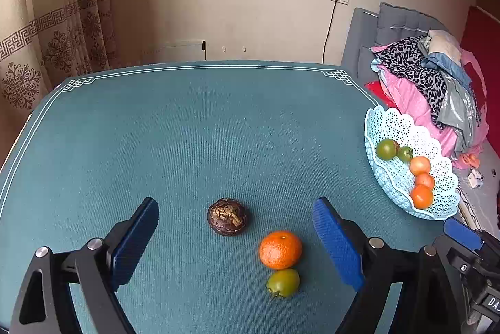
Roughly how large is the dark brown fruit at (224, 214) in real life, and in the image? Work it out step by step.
Real size ≈ 3.9 cm
Opposite edges: (213, 203), (241, 231)
Apparent size = sqrt((241 - 213)^2 + (231 - 203)^2) = 40 px
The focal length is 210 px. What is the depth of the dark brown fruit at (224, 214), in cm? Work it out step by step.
Distance = focal length * real size / apparent size = 210 * 3.9 / 40 = 20.5 cm
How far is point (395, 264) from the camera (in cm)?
5.2
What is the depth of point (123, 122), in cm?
29.9
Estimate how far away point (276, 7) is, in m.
1.164
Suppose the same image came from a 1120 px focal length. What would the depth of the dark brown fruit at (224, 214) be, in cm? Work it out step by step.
Distance = focal length * real size / apparent size = 1120 * 3.9 / 40 = 109.2 cm
